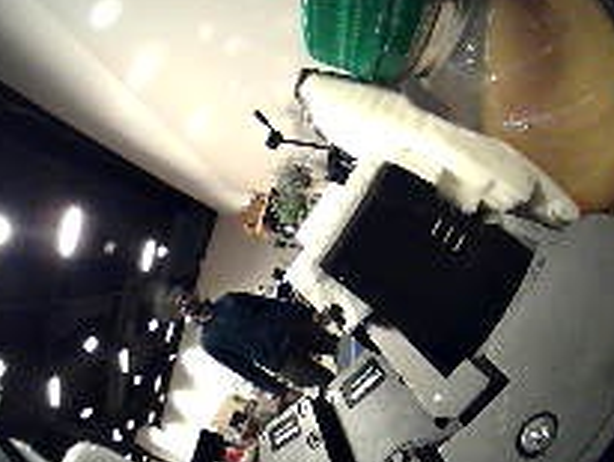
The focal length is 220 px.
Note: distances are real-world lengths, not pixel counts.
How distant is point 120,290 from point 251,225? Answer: ~281.5 cm
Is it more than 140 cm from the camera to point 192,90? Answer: no
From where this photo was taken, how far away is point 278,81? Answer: Depth: 87.8 cm.
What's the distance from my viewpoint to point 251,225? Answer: Somewhere near 258.1 cm.
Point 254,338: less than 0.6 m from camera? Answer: no
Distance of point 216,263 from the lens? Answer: The depth is 553.4 cm.
